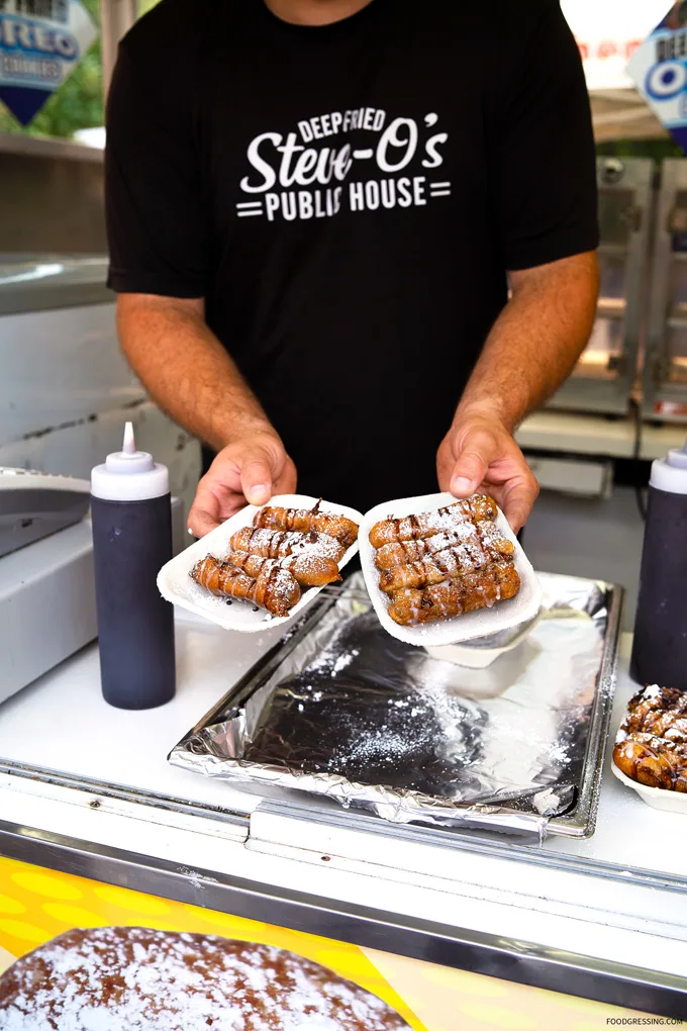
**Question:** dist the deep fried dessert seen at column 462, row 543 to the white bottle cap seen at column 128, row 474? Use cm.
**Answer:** 29 cm

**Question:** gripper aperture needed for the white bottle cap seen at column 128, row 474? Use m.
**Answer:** 0.06 m

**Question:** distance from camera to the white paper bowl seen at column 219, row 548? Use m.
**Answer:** 1.25 m

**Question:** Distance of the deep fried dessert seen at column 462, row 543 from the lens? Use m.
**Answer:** 1.23 m

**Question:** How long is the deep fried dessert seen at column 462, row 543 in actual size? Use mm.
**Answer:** 115 mm

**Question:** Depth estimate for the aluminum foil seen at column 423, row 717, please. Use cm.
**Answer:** 123 cm

